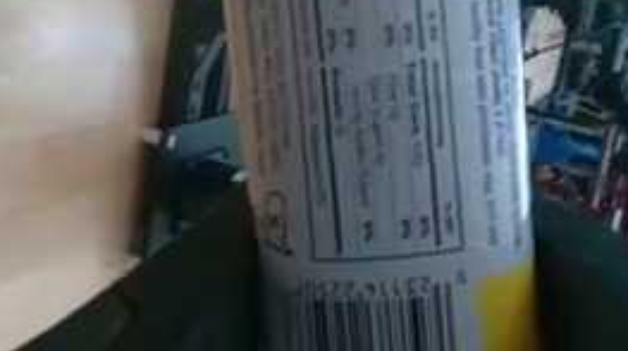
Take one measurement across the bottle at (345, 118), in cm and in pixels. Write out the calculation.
True span ~ 3.1 cm
Edge pixels: (242, 127), (520, 103)
Apparent span = sqrt((520 - 242)**2 + (127 - 103)**2) = 279 px
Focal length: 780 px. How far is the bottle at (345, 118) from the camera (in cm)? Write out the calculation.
Depth = focal length * true span / apparent span = 780 * 3.1 / 279 = 8.7 cm
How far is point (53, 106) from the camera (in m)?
0.505
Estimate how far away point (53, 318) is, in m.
0.549
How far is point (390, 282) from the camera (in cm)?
8.2
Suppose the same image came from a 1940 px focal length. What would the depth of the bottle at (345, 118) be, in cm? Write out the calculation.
Depth = focal length * true span / apparent span = 1940 * 3.1 / 279 = 21.6 cm
